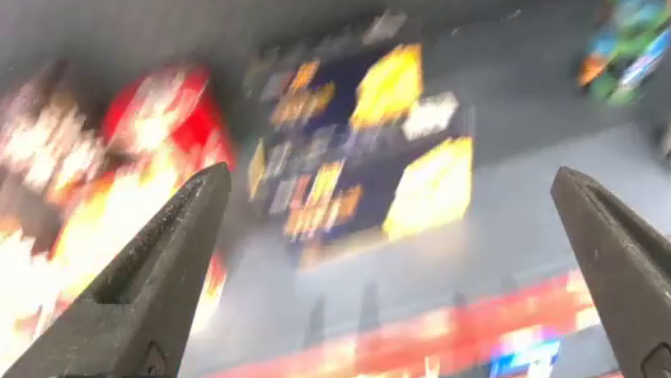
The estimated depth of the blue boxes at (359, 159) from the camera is 11.7in.
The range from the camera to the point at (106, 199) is 12.6in.
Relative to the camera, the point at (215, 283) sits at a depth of 14.3in.
